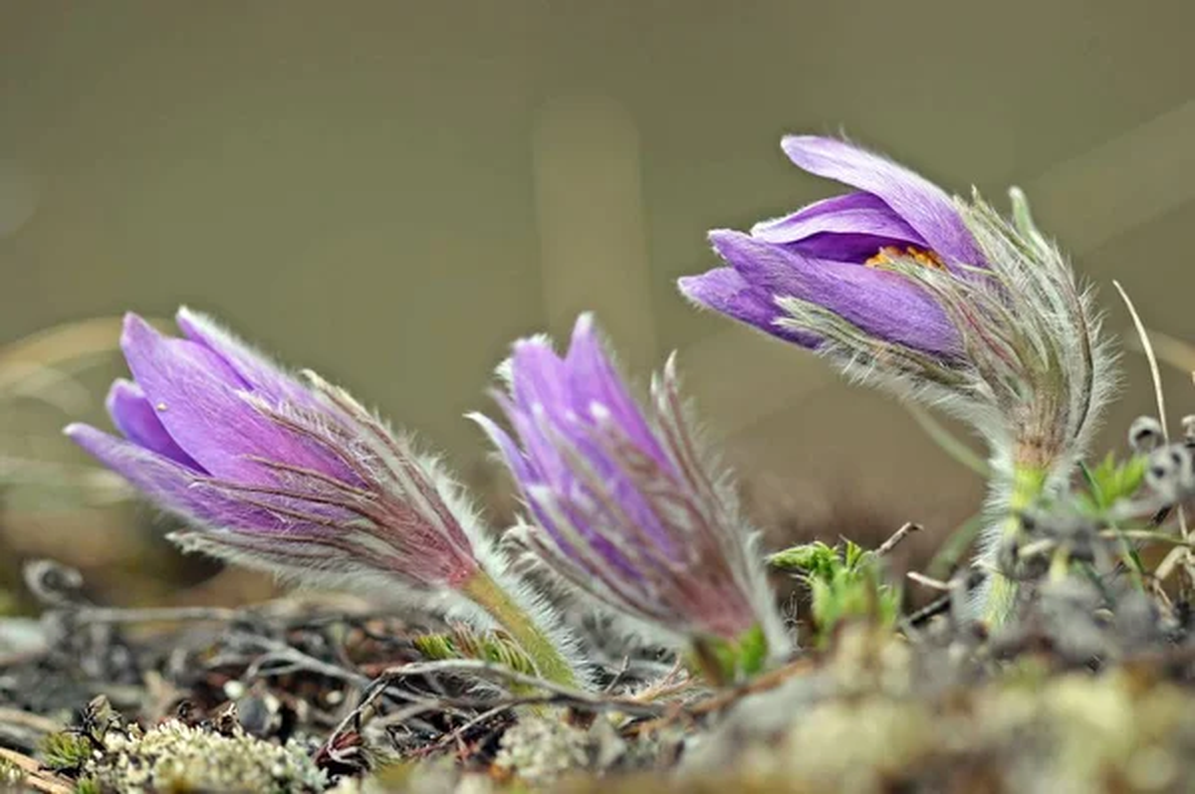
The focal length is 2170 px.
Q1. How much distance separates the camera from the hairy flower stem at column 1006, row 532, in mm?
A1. 298 millimeters

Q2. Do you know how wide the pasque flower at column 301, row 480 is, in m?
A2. 0.028 meters

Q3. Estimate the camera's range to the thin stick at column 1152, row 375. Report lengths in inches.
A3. 14.1 inches

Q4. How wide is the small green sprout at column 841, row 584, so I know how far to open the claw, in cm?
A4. 1.8 centimeters

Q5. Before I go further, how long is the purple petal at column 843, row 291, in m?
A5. 0.038 meters

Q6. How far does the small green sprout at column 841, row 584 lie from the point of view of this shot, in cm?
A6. 28.0 centimeters

